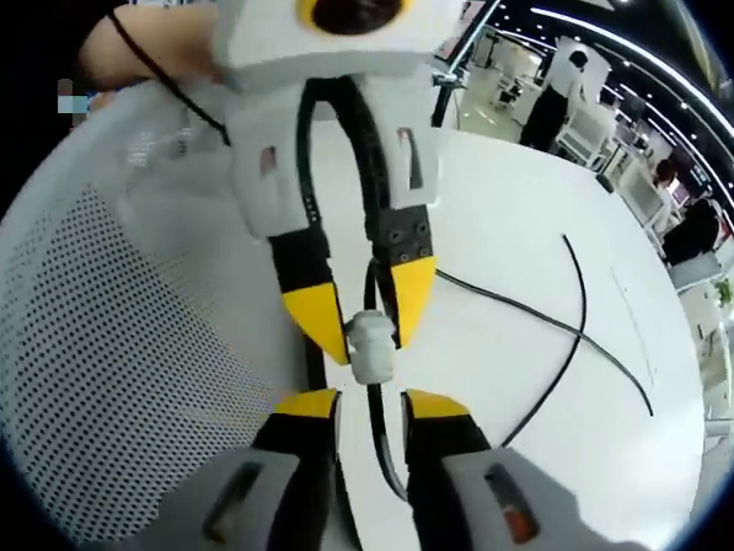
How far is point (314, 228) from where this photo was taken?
0.321 feet

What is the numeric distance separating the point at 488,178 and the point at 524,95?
3980mm

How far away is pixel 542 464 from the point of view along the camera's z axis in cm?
17.2

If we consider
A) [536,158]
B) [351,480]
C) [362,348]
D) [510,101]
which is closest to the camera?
[362,348]

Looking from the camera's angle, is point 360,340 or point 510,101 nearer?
point 360,340

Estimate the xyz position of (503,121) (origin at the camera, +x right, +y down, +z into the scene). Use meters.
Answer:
(1.986, -2.293, 2.956)

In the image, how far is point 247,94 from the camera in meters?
0.070

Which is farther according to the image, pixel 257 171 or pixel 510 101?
pixel 510 101

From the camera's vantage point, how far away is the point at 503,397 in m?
0.217

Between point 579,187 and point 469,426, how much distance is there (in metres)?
0.810

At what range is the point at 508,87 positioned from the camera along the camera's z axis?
2901 millimetres

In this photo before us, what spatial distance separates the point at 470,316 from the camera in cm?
26.7

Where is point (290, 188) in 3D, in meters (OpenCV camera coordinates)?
(-0.028, -0.032, 0.090)

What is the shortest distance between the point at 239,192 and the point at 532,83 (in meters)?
4.410

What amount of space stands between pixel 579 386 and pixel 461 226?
0.912 feet

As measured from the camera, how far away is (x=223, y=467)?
0.049 metres

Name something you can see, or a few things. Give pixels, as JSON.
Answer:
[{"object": "black cable", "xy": [375, 416]}]

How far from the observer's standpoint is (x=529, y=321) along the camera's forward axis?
0.271m
